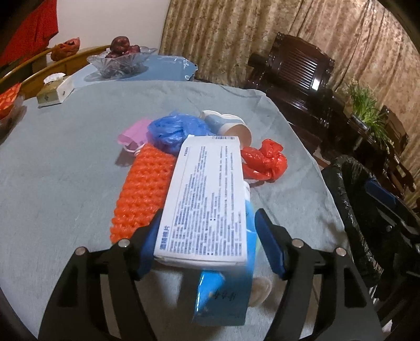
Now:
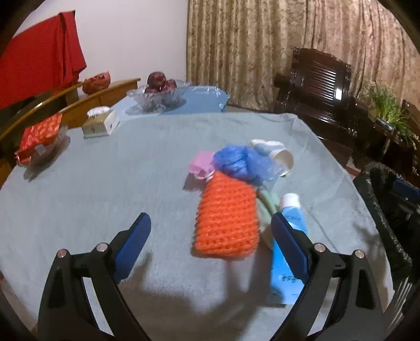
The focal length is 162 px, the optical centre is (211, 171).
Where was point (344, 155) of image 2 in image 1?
[311, 143]
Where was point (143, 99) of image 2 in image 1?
[101, 64]
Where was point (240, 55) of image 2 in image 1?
[220, 31]
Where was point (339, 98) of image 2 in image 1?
[315, 89]
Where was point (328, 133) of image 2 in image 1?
[298, 119]
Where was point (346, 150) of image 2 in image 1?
[315, 139]
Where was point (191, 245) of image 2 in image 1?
[110, 232]
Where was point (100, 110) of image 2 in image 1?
[56, 76]
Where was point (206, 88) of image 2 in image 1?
[174, 58]
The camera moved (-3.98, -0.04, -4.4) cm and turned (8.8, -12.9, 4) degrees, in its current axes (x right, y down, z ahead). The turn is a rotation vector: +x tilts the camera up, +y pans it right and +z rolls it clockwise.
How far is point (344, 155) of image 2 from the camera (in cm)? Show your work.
Match in image 1: (311, 143)
Lens distortion: too large to triangulate
Depth by eye ≈ 100.2 cm
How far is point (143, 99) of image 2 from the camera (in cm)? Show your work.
Match in image 1: (101, 64)
Lens distortion: too large to triangulate
Depth by eye ≈ 52.2 cm
